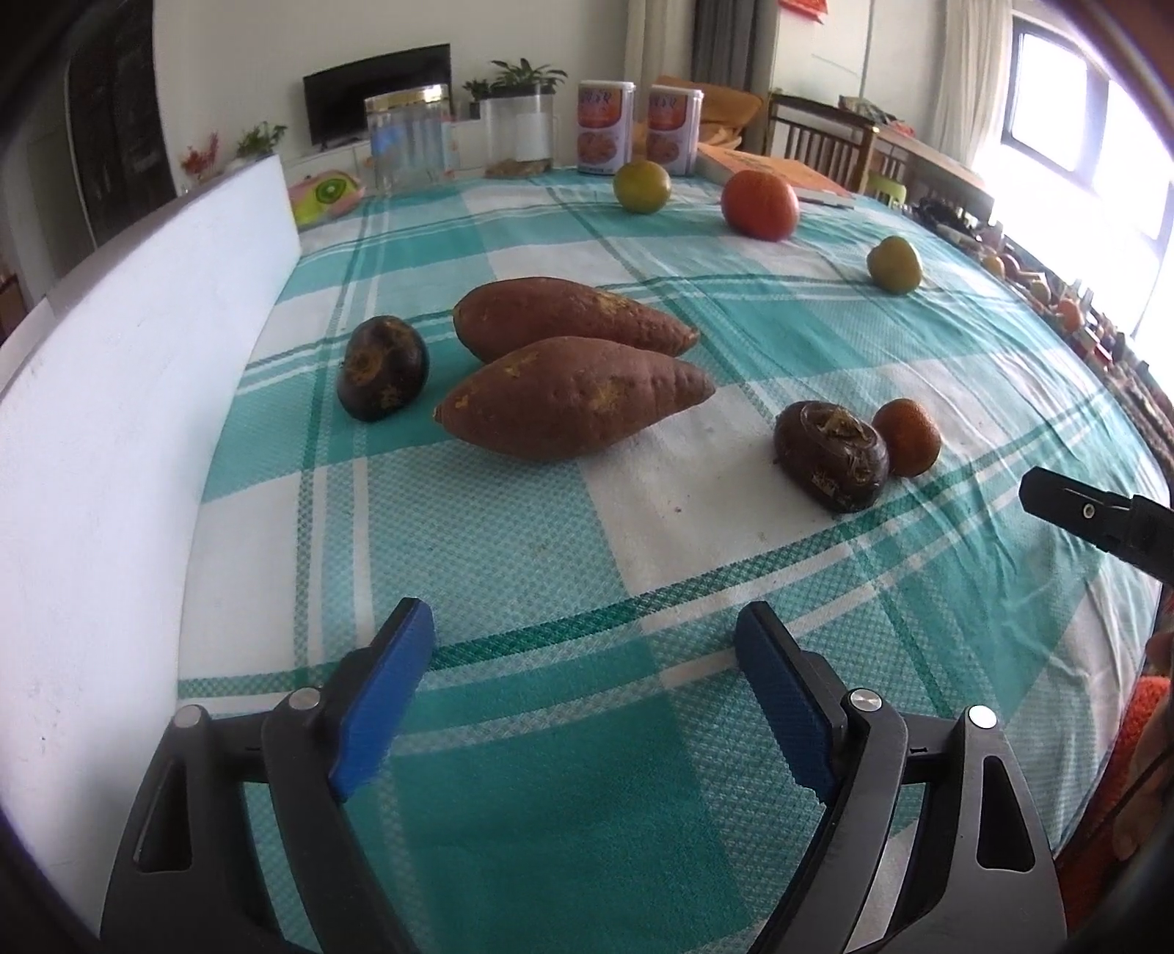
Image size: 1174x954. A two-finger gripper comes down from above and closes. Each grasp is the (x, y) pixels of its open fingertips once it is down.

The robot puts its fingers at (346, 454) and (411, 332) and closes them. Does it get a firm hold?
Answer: Yes

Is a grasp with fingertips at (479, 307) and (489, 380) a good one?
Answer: No

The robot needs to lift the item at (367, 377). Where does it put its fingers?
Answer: [[317, 412], [456, 359]]

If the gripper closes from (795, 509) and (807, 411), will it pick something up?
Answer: Yes

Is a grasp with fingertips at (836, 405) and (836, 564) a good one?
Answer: Yes

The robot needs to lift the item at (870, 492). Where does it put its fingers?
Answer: [[790, 539], [814, 396]]

